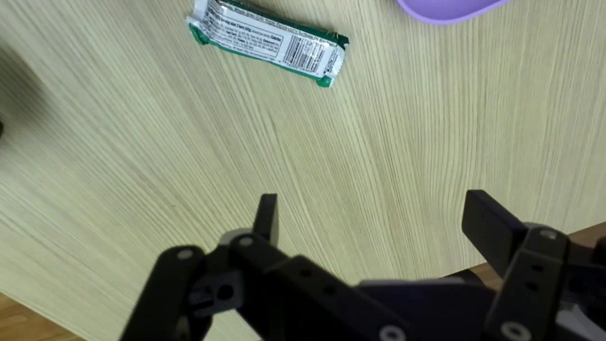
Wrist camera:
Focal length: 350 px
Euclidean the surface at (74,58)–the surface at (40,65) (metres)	0.030
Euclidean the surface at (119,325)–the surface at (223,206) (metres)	0.314
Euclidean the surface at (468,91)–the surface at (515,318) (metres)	0.350
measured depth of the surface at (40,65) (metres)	0.302
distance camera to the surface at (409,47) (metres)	0.336
